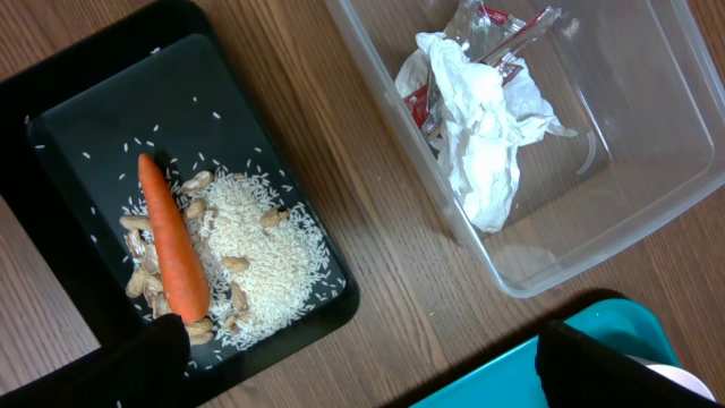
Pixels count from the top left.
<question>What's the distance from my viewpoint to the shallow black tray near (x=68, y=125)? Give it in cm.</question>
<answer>Estimated at 29.1 cm.</answer>
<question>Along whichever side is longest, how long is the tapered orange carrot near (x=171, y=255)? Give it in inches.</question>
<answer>It's about 5.3 in long.</answer>
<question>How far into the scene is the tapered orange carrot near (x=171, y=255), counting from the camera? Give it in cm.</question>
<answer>The tapered orange carrot near (x=171, y=255) sits about 28.0 cm away.</answer>
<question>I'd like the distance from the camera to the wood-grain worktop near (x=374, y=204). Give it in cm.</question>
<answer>I'd estimate 31.5 cm.</answer>
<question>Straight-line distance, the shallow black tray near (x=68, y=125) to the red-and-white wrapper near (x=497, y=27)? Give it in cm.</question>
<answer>Close to 35.2 cm.</answer>
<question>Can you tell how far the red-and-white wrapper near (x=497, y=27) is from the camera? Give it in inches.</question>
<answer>Depth: 11.5 in.</answer>
